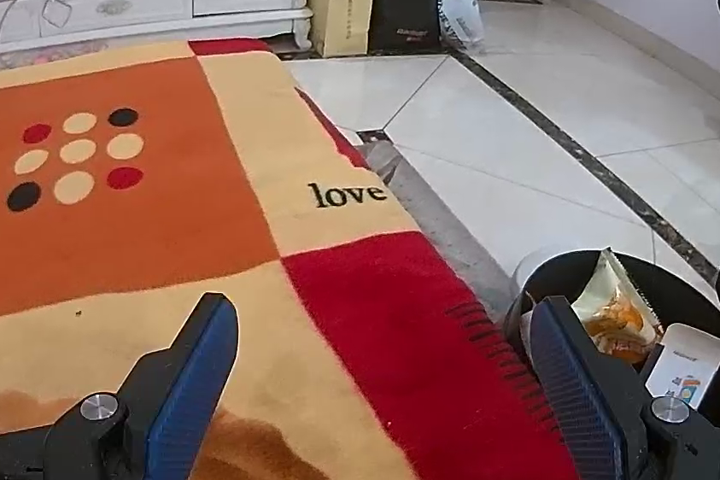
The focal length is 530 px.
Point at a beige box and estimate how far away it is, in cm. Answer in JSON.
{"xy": [340, 2], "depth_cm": 178.7}
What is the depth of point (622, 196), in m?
1.377
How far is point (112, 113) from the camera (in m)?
0.430
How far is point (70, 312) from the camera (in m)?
0.249
